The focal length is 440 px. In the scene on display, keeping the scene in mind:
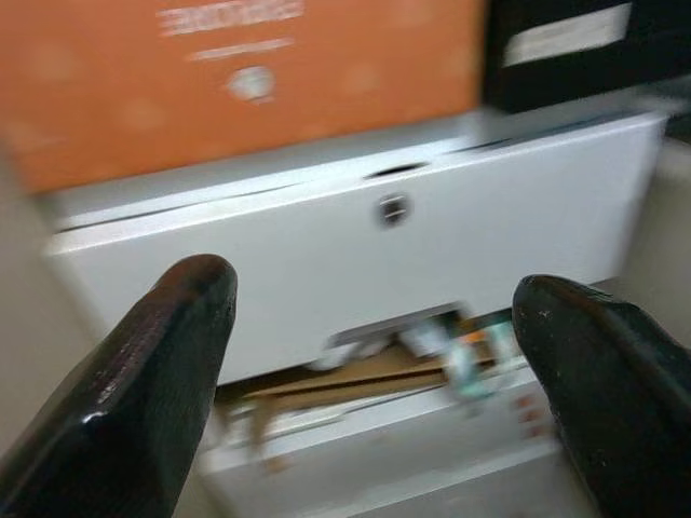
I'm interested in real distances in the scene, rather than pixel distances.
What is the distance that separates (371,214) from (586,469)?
23.4 cm

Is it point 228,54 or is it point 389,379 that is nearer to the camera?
point 228,54

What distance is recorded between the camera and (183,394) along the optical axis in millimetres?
71

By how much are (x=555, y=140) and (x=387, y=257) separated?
0.455 feet

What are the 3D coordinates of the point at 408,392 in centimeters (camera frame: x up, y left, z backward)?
(-13.1, -6.1, -43.5)

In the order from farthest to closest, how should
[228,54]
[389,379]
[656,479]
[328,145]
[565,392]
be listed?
1. [389,379]
2. [328,145]
3. [228,54]
4. [565,392]
5. [656,479]

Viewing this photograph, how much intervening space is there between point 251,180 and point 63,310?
0.488 feet

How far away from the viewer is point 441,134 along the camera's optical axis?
0.295 m

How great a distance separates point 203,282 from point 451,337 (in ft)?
1.131

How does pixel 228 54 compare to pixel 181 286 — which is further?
pixel 228 54

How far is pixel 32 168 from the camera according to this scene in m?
0.252

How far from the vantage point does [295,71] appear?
252 mm

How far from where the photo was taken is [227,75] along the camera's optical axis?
24.4cm

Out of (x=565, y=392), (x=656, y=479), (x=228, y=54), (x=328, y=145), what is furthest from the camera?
(x=328, y=145)

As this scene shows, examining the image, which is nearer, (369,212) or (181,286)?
(181,286)

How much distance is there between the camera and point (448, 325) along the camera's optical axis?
0.389 meters

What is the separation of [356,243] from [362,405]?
20.3 centimetres

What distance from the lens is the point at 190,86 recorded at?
0.243 meters

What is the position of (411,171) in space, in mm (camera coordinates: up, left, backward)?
(59, -43, -295)

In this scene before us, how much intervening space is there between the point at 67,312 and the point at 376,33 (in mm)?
262

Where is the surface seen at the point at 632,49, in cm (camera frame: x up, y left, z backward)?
(12.5, -17.0, -26.2)

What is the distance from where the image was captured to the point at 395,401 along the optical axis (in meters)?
0.441

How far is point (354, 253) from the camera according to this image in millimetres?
312
